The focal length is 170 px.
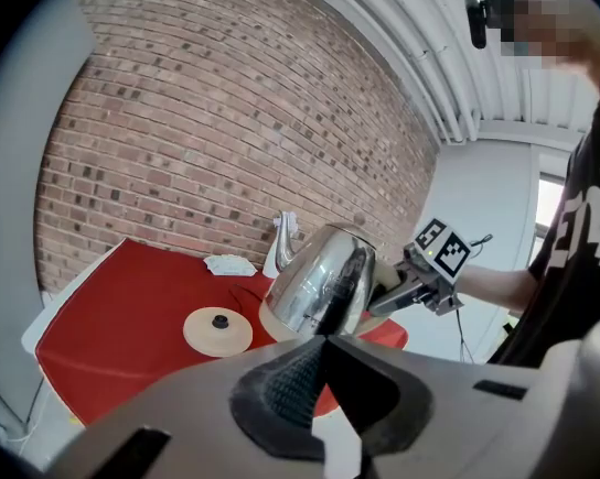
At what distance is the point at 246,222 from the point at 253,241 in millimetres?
102

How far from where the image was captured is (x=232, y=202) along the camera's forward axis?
76.1 centimetres

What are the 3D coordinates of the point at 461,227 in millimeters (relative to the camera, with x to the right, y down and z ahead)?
(1598, -153, 1214)

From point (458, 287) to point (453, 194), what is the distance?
1.87m

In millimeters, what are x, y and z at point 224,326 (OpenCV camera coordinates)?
(-180, 198, 346)

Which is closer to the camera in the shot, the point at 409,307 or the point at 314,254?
the point at 314,254

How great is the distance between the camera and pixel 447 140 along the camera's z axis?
1.30m

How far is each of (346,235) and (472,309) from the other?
5.721ft

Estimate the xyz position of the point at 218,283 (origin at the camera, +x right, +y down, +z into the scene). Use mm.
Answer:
(-302, 158, 582)

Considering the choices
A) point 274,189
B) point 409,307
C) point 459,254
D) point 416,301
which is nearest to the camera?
point 459,254

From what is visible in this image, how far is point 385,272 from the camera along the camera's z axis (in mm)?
250

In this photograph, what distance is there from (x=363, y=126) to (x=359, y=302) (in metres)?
1.20

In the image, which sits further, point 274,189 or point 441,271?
point 274,189

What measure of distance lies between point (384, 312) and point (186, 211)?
0.82 meters

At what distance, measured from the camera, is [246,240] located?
0.84 metres

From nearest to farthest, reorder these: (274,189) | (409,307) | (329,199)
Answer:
(274,189), (329,199), (409,307)

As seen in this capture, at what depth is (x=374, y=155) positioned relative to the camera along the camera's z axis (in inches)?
42.34

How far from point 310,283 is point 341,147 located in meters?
0.99

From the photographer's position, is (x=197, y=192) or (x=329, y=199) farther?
(x=329, y=199)

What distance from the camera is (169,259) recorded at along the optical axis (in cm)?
59.8

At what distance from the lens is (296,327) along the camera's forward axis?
0.20 metres

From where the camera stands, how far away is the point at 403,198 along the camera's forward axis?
1.35 metres

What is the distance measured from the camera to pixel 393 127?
1.09m
